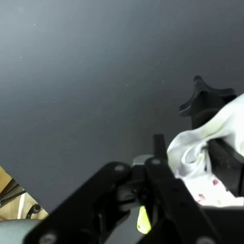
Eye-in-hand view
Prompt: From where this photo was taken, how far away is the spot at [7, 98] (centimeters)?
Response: 47.1 cm

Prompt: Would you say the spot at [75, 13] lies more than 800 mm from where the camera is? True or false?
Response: false

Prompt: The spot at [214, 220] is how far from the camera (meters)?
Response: 0.086 m

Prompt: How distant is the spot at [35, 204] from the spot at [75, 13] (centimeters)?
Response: 177.4 cm

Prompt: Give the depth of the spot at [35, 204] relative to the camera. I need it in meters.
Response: 1.874 m

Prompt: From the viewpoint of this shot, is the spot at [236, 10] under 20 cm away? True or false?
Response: false

